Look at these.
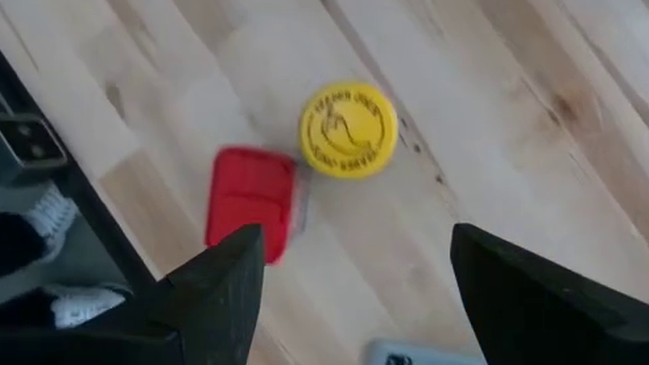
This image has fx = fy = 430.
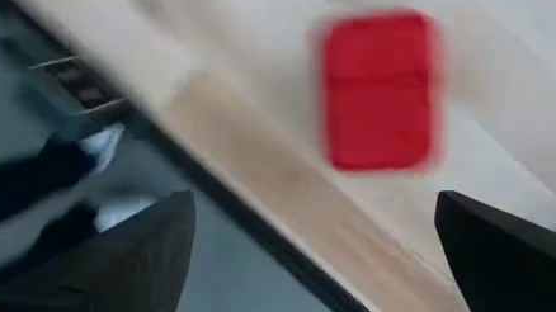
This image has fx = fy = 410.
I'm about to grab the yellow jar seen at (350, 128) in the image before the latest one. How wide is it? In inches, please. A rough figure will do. The yellow jar seen at (350, 128) in the image before the latest one is approximately 2 inches in width.
